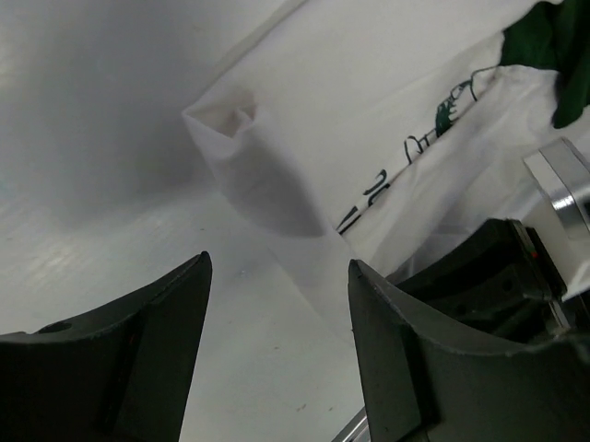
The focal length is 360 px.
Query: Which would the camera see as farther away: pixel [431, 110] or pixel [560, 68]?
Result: Pixel [560, 68].
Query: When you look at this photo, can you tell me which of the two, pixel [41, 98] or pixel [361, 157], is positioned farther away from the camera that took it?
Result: Pixel [361, 157].
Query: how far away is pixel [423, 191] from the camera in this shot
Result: About 272 mm.
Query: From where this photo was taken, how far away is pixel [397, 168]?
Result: About 254 mm.
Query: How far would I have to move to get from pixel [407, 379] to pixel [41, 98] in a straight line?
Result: About 159 mm.
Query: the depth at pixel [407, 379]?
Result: About 72 mm.
